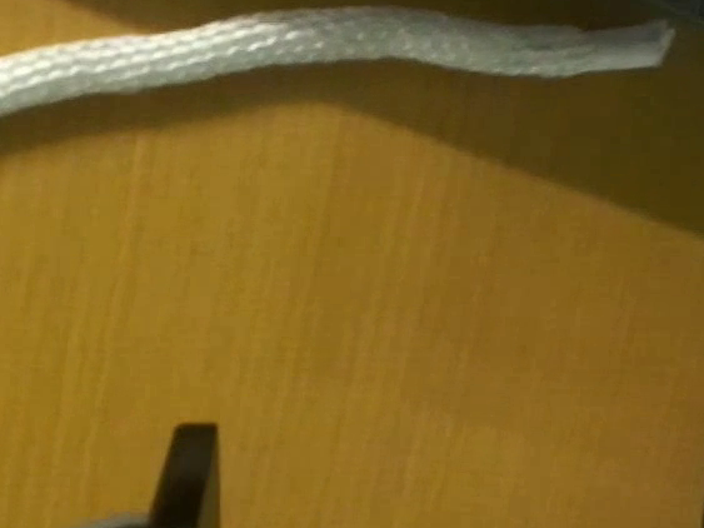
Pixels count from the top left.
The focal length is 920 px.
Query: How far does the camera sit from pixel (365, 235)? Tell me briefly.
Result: 10.0 inches.
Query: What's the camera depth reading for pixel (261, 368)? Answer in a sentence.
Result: It's 9.9 inches away.
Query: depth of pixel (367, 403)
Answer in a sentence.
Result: That's 10.3 inches.
